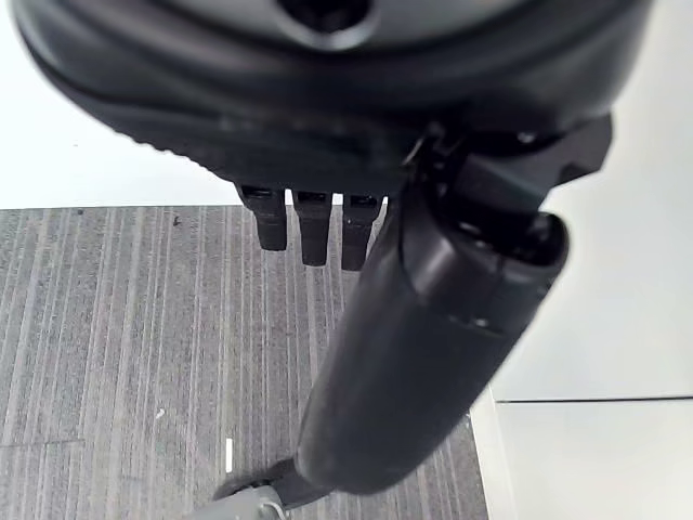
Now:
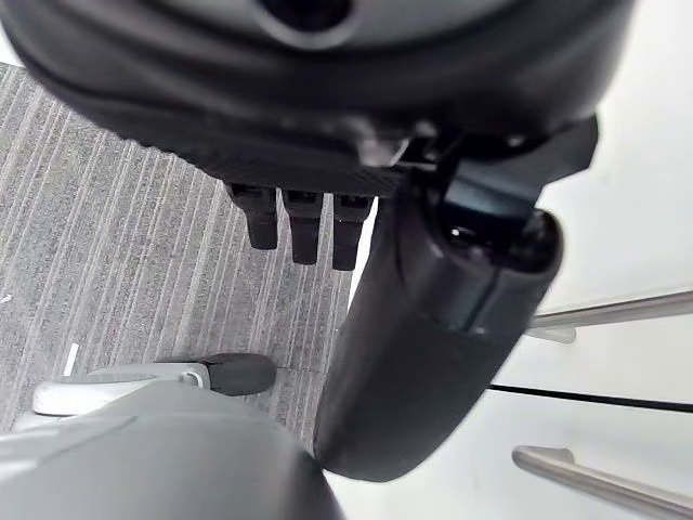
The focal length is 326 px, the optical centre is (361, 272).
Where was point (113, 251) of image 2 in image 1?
[238, 344]
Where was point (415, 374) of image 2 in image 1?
on the gripper
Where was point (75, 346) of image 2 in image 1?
[229, 440]
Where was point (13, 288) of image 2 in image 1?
[163, 402]
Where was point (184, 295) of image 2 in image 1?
[307, 367]
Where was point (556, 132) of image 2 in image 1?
on the gripper
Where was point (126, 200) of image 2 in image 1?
[236, 296]
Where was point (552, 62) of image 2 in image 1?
on the gripper
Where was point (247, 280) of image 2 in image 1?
hidden
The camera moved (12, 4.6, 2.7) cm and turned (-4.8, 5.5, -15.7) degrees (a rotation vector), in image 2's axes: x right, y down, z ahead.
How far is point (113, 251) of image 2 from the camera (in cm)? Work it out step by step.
Same point in image 1: (238, 344)
Lens distortion: small
Without the rotation = (238, 344) rotated by (4.8, -5.5, 15.7) degrees = (191, 277)
Shift in x = 191 - 113 = 78 px
Pixels from centre = 191 - 361 = -170 px
Depth = (focal length * move right - pixels from centre * move ahead) / shift = (326 * 12 - (-170) * 2.7) / 78 = (3912 - (-459)) / 78 = 4371 / 78 = 56.0 cm
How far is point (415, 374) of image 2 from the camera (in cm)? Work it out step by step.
Same point in image 1: it moves with the camera, so can't triangulate
Depth: about 6.2 cm
